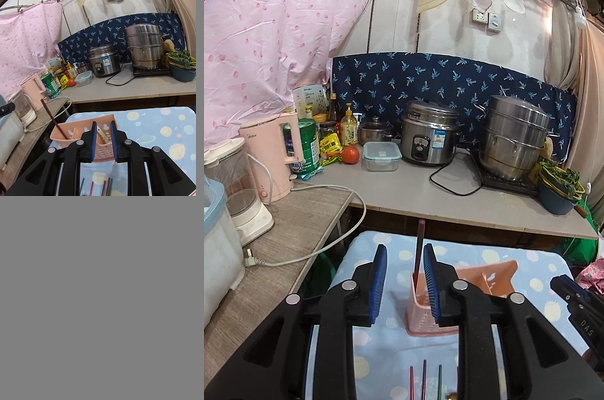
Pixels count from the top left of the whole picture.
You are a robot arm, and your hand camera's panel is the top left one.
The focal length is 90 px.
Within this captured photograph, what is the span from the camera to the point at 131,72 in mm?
723

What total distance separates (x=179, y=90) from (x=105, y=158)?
48.8 cm

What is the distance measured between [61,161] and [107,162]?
249 millimetres

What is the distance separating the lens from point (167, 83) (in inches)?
17.54

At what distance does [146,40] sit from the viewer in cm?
43.5

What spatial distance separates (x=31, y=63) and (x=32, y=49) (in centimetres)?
16.2

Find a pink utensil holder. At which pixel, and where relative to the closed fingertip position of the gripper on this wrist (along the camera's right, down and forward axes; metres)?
(75, 131), offset (-0.076, 0.059, 0.137)

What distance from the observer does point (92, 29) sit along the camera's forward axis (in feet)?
2.594

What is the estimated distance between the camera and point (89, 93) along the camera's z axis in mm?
615

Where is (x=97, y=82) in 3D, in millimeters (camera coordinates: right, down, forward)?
(-1, -120, 735)

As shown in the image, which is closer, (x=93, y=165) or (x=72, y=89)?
(x=93, y=165)

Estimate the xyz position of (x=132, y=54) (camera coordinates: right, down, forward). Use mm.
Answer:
(235, -307, 564)

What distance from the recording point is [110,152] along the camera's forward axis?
0.229 meters

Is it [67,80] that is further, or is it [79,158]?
[67,80]

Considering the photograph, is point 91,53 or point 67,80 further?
point 67,80

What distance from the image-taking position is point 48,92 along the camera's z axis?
0.736 meters

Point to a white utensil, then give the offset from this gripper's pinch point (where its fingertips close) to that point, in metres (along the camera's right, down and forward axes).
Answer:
[101, 132], offset (0.001, 0.056, 0.121)

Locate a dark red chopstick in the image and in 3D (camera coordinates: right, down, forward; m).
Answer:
[53,119], at (-0.137, 0.066, 0.259)

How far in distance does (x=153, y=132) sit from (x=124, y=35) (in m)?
0.618

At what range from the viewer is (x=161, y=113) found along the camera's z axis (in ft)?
1.079
